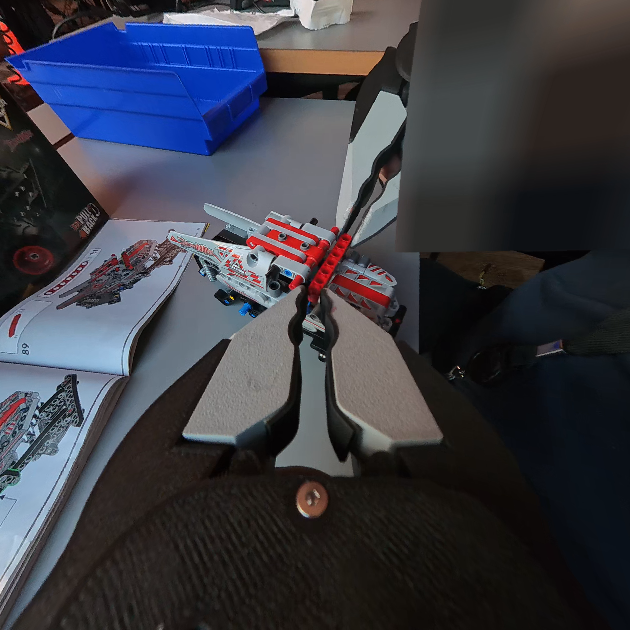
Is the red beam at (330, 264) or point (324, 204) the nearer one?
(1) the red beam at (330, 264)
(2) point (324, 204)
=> 1
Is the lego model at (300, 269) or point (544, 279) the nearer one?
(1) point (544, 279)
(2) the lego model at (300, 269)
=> 2
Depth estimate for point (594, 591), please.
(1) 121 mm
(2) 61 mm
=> 1
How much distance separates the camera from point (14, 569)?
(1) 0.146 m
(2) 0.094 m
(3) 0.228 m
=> 1
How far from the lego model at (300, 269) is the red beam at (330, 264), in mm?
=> 24 mm.
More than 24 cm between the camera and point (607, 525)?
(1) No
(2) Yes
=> 1
